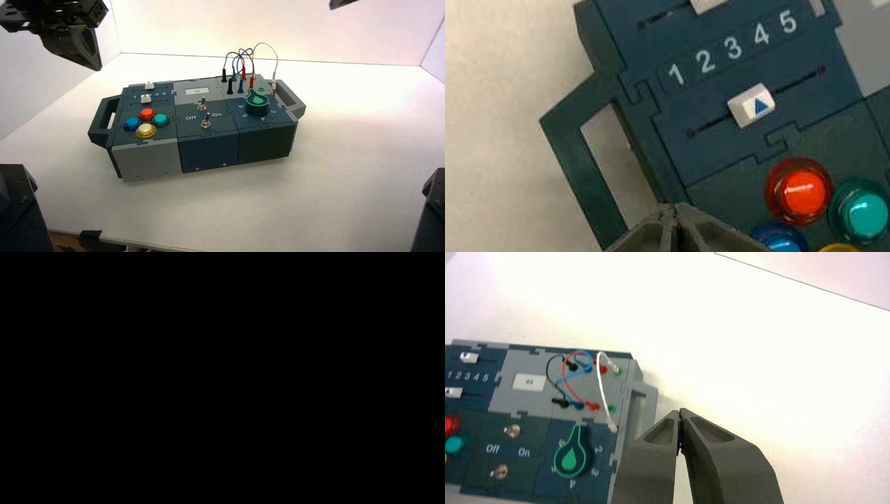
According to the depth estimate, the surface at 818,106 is 23.9 cm from the camera.
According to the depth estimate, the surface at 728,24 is 23.3 cm from the camera.
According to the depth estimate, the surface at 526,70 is 30.4 cm from the camera.
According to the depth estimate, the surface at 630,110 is 22.6 cm from the camera.
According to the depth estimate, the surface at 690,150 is 23.0 cm from the camera.
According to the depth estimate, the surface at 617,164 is 31.2 cm from the camera.
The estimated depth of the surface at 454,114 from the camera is 29.8 cm.
